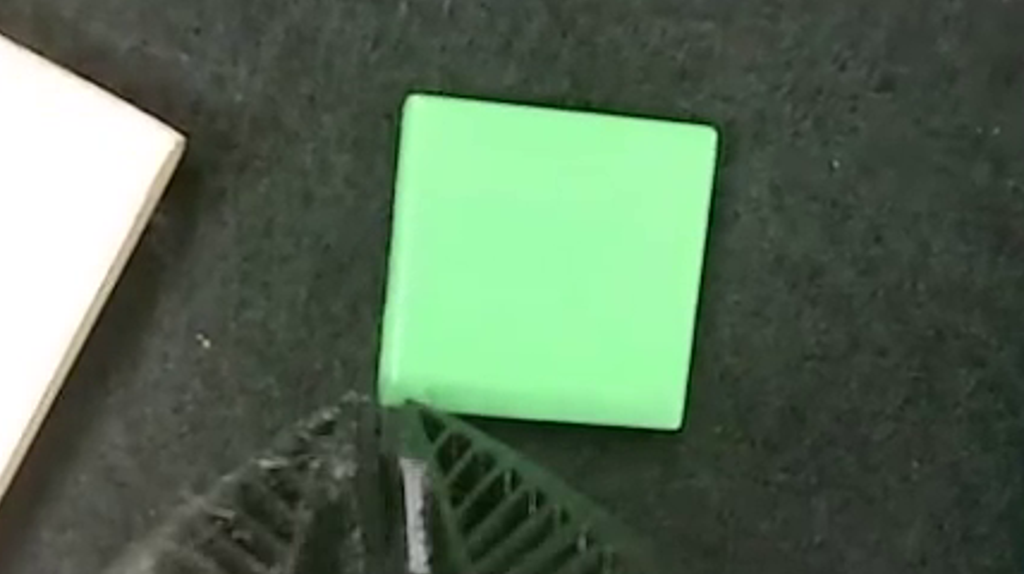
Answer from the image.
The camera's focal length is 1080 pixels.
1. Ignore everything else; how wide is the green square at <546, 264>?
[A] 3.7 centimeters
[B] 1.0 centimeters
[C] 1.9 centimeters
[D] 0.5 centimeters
[A] 3.7 centimeters
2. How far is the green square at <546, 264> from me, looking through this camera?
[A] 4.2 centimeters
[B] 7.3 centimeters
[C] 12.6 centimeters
[C] 12.6 centimeters
